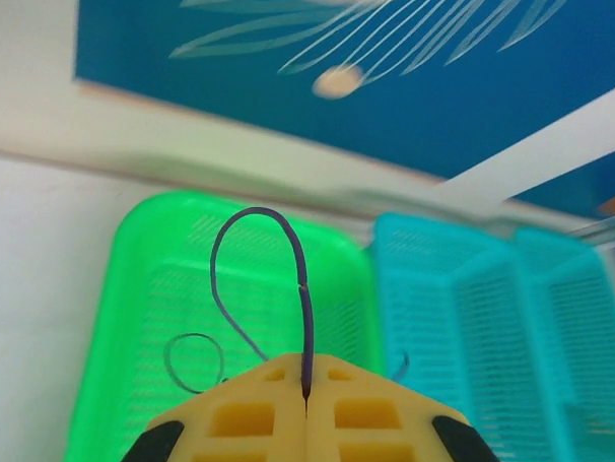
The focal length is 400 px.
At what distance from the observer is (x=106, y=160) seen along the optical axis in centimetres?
40.9

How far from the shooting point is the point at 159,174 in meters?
0.438

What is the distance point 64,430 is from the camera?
32.8cm

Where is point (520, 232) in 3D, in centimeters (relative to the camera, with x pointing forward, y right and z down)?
(59.9, 31.8, 0.2)

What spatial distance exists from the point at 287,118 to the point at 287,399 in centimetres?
32.5

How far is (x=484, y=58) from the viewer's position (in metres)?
0.312

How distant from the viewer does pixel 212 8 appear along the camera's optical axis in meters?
0.256

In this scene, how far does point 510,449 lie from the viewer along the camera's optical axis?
508 millimetres

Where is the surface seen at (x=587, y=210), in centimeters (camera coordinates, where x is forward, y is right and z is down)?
(62.8, 44.0, -3.2)

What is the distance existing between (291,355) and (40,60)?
31.4cm

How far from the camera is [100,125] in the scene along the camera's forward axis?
35.6 cm

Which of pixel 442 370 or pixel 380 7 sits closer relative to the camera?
pixel 380 7

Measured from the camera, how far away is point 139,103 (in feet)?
1.093

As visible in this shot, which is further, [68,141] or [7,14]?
[68,141]

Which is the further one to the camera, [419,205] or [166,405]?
[419,205]

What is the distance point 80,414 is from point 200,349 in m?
0.147

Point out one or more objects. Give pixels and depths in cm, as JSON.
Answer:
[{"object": "green basket", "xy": [169, 278], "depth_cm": 40.8}]

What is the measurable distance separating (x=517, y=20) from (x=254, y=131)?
0.754 ft
